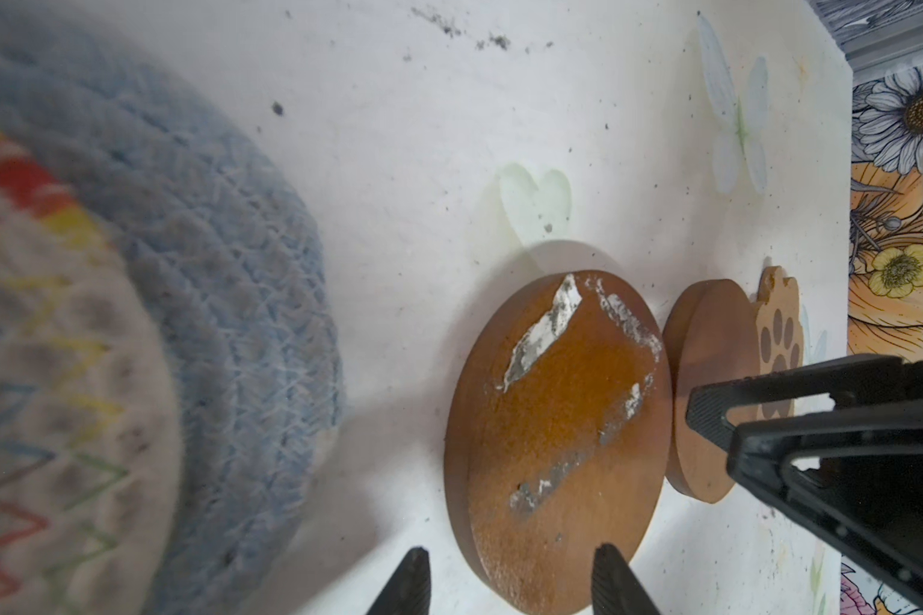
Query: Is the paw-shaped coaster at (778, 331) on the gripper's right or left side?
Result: The paw-shaped coaster at (778, 331)? right.
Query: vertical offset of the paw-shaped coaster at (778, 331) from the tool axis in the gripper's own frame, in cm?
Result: Move the gripper 3.5 centimetres down.
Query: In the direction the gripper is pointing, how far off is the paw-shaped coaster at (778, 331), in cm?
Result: 19.5 centimetres forward.
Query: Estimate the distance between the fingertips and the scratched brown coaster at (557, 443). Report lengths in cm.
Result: My estimate: 4.3 centimetres.
